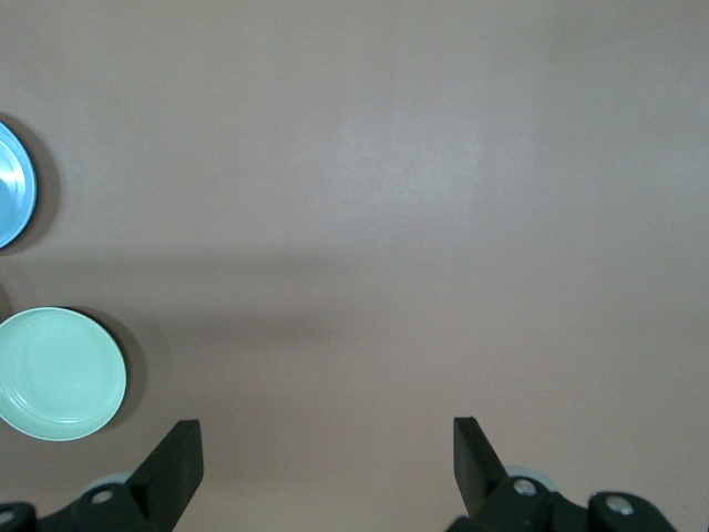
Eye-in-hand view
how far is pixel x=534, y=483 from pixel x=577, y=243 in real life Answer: 59.1 cm
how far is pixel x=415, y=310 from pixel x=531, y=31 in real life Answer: 41.2 cm
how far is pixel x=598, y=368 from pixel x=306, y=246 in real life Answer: 48.1 cm
